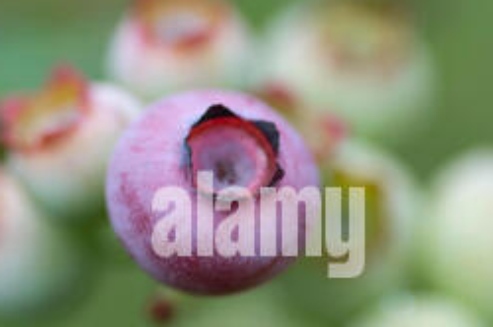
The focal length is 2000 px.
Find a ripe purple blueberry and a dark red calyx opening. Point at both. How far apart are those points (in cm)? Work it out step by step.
Ripe purple blueberry: pixel (180, 166), depth ~ 10.4 cm
Dark red calyx opening: pixel (233, 150), depth ~ 10.4 cm
Gap in the image plane ~ 0.3 cm
Depth gap = 10.4 - 10.4 = 0.0 cm
Straight-line distance = sqrt(gap in the image plane**2 + depth gap**2) = sqrt(0.3**2 + 0.0**2) = 0.3 cm
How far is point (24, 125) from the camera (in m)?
0.119
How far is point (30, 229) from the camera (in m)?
0.126
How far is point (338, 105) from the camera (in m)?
0.139
